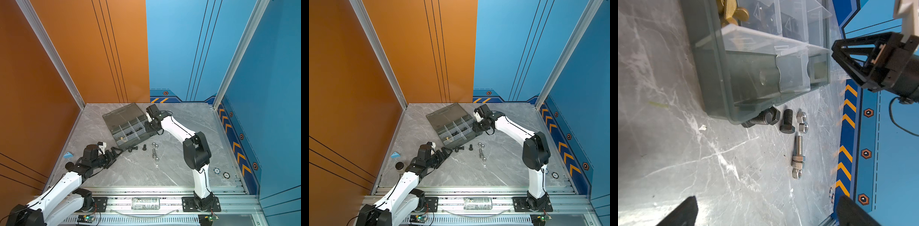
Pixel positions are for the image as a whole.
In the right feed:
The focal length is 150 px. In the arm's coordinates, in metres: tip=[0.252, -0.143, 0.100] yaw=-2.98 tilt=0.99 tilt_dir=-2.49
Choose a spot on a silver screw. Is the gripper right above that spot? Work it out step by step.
Silver screw: pixel (799, 149)
Spot straight below the gripper: (694, 171)
Offset right in the image ≈ 0.211 m
Offset up in the image ≈ -0.018 m (as if seen from straight overhead; perspective puts the point's pixel above the landing spot)
Image right, in the arm's axes = (cos(yaw), sin(yaw)) = (cos(-2.98), sin(-2.98)) = (-0.987, -0.161)
Image up, in the arm's axes = (-sin(yaw), cos(yaw)) = (0.161, -0.987)
Move = offset right · image right + offset up · image up = 0.211 · (-0.987, -0.161) + (-0.018) · (0.161, -0.987) = (-0.211, -0.016) m
Goal = tip + move = (0.252, -0.143) + (-0.211, -0.016) = (0.041, -0.159) m
Distance to move = √((-0.211)² + (-0.016)²) = 0.212 m
Lined up (within 0.02 m)? 0.212 ≥ 0.02, so no
